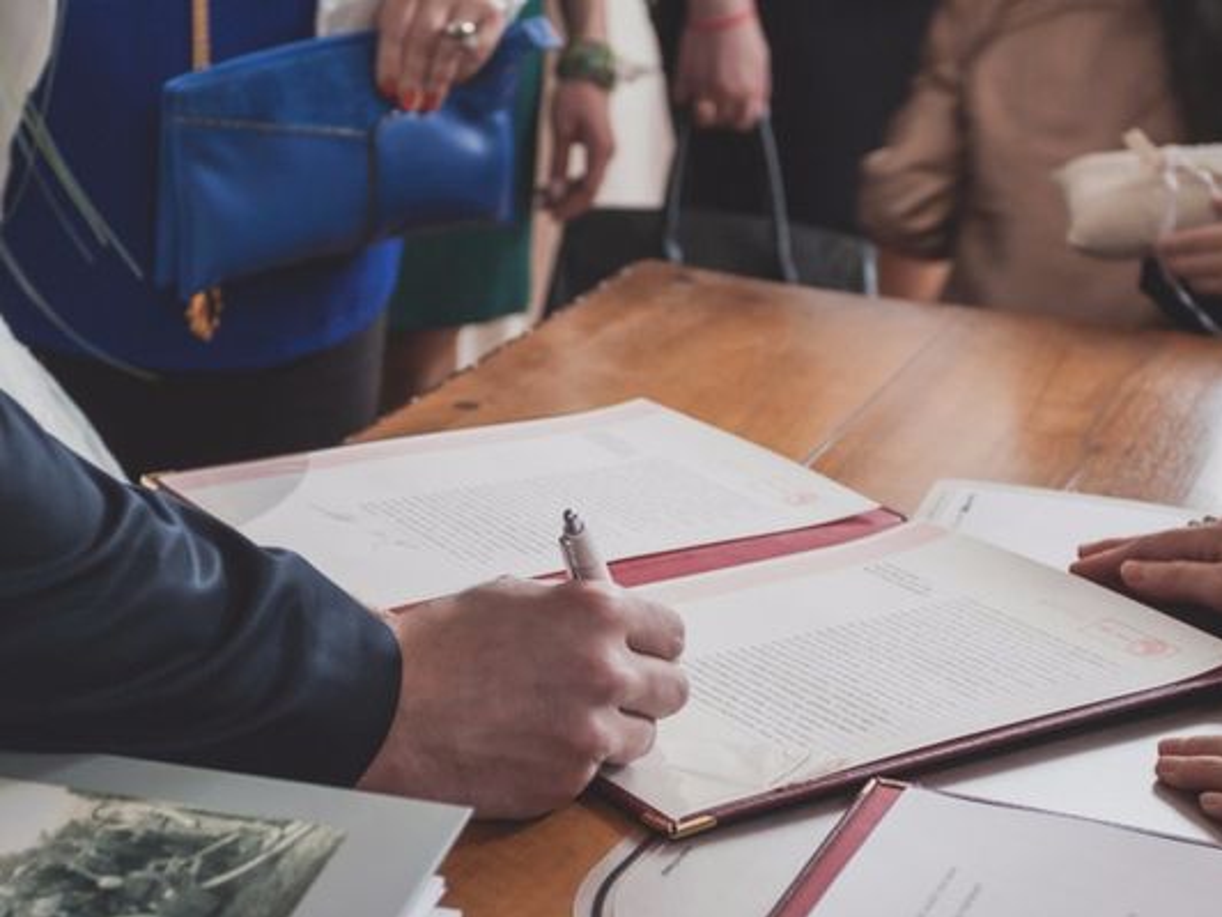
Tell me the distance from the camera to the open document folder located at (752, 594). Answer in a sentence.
The camera is 1.22 metres from the open document folder located at (752, 594).
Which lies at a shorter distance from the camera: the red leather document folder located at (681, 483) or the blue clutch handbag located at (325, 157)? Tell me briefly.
That's the red leather document folder.
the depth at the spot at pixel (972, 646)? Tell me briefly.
Approximately 1.18 metres.
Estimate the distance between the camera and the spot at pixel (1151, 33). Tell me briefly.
2.18 metres or so.
